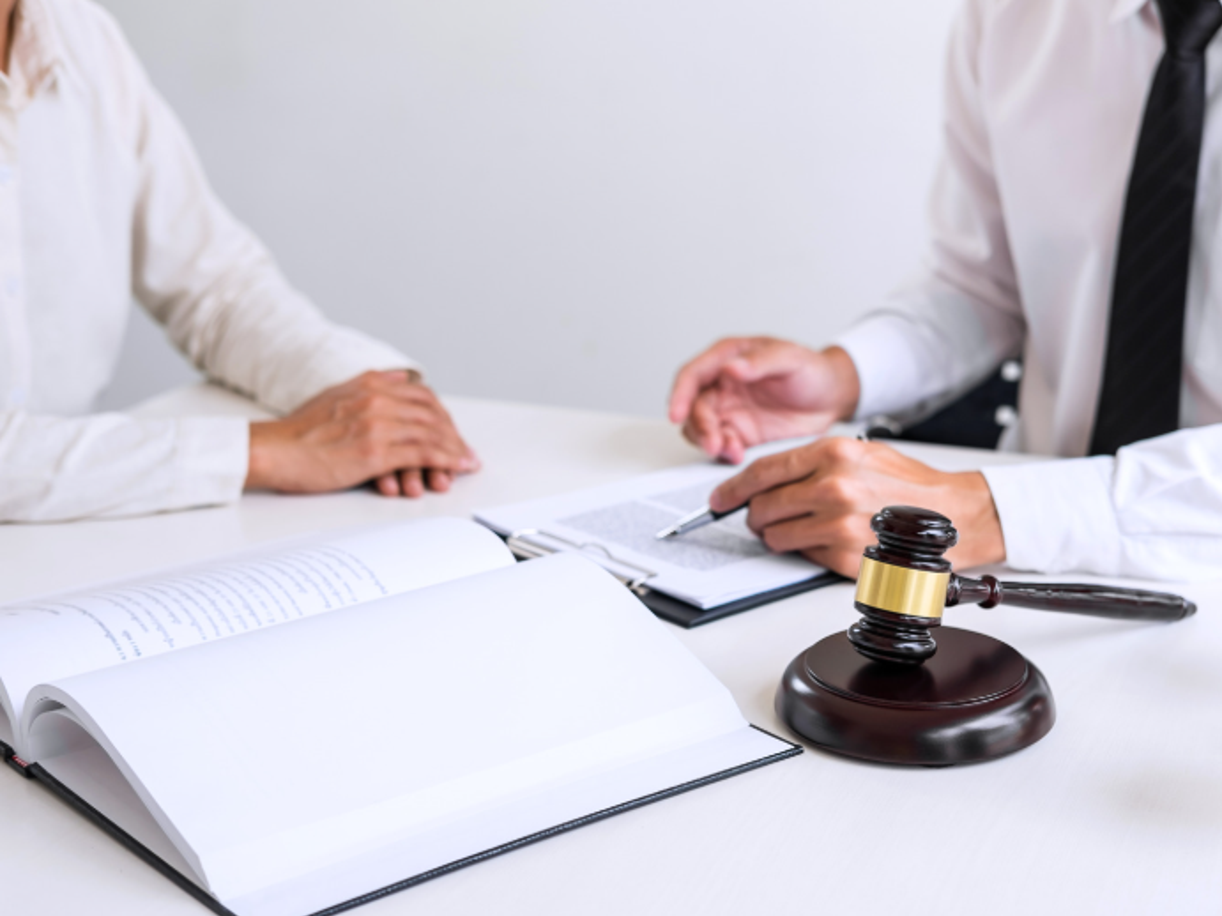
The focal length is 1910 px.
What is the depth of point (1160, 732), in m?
0.748
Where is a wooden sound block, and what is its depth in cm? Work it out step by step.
Pixel: (916, 702)
Edge pixels: (775, 699), (1054, 702)
Apparent size = √((1054 - 775)² + (702 - 699)²) = 279 px
Real size ≈ 10.6 cm
Distance = focal length × real size / apparent size = 1910 × 10.6 / 279 = 72.6 cm
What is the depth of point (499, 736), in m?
0.690
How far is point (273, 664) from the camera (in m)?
0.689
